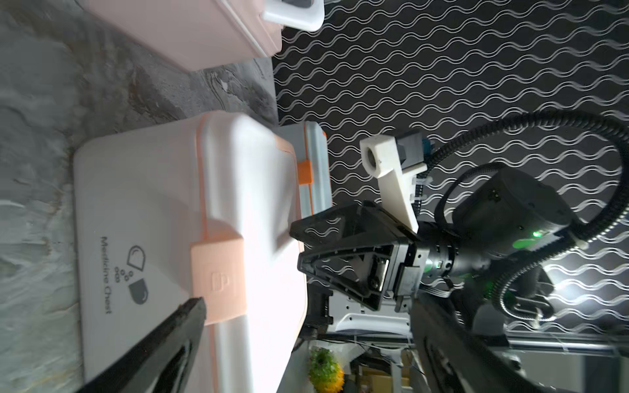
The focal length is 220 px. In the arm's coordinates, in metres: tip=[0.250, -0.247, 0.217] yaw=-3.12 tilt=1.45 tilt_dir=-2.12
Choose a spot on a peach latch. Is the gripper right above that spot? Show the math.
Peach latch: at (217, 282)
Spot straight below the gripper: left of the picture
Gap right in the picture ≈ 0.022 m
Gap up in the picture ≈ 0.017 m
Picture right, in the arm's axes = (cos(yaw), sin(yaw)) = (cos(-3.12), sin(-3.12)) = (-1.000, -0.022)
Picture up, in the arm's axes = (-sin(yaw), cos(yaw)) = (0.022, -1.000)
Move = gap right * picture right + gap up * picture up = 0.022 * (-1.000, -0.022) + 0.017 * (0.022, -1.000) = (-0.022, -0.017) m
Target = tip + move = (0.250, -0.247) + (-0.022, -0.017) = (0.228, -0.264) m
Length of the move = sqrt((-0.022)^2 + (-0.017)^2) = 0.028 m
Lined up (within 0.02 m)? 0.028 >= 0.02, so no
